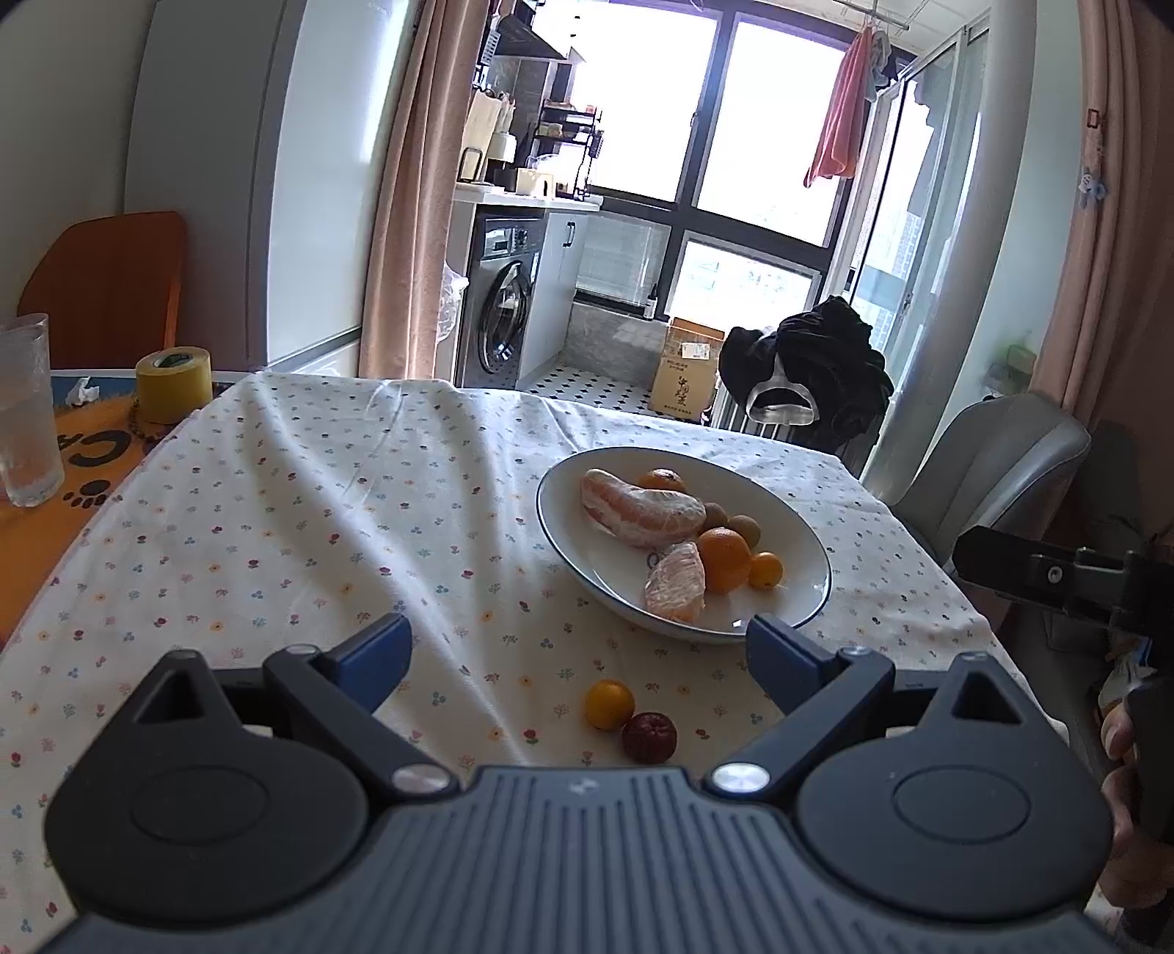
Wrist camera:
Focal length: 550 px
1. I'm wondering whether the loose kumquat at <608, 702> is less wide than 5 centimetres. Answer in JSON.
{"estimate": true}
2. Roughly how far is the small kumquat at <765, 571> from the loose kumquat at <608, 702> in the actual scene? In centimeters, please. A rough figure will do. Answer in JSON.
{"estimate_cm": 17}
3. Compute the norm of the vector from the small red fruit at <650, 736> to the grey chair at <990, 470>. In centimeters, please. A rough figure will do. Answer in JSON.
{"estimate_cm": 118}
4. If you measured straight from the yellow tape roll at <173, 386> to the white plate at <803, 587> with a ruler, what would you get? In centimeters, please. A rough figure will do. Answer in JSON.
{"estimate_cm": 55}
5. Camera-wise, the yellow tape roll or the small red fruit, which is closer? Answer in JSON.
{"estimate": "small red fruit"}
